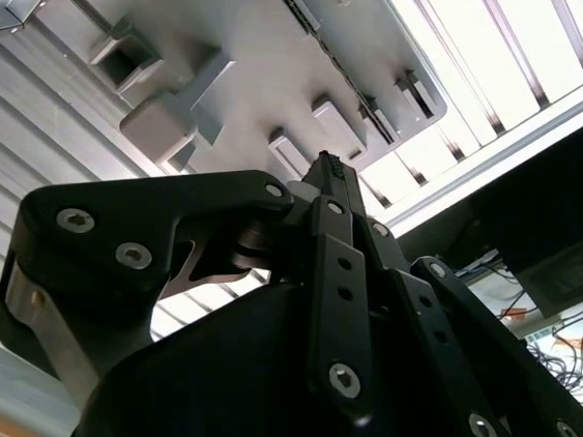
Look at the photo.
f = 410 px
[request] What's the z-distance of the surface at <525, 332> from the camera?
[reply] 1.469 meters
[request] What's the z-distance of the surface at <199, 80> from the camera?
[reply] 0.255 meters
[request] What's the z-distance of the ram located at <339, 64> from the camera?
[reply] 0.316 meters
[request] What's the z-distance of the surface at <330, 325> from the camera?
[reply] 0.076 meters
